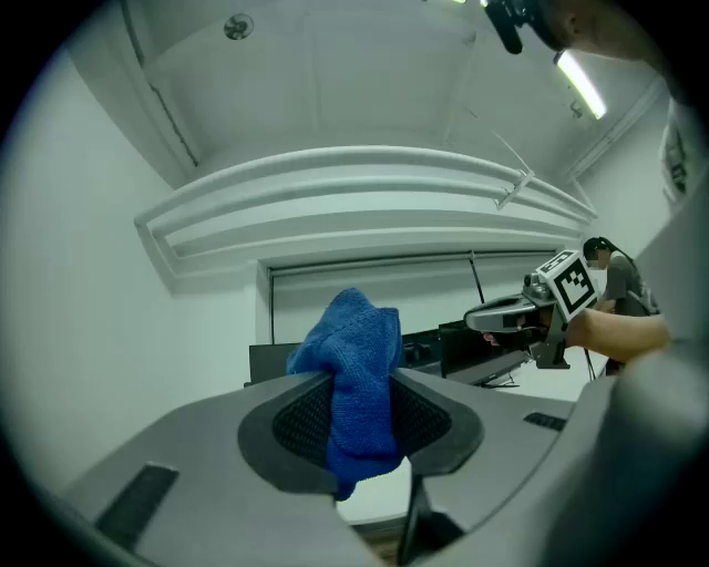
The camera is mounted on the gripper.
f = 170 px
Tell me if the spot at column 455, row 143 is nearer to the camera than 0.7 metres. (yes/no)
no
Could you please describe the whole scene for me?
A gripper is holding a crumpled blue cloth between its jaws in a room with pale walls and white pipes running along the wall. To the right, an arm reaches in with another gripper-like device that carries a cube with black-and-white markers. Dark screens and another person are visible in the background.
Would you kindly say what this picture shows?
It shows a wide-angle view of a gripper holding a blue cloth in a pale-walled room, with people and a second gripper-like device on the right.
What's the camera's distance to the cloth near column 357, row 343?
approximately 0.105 metres
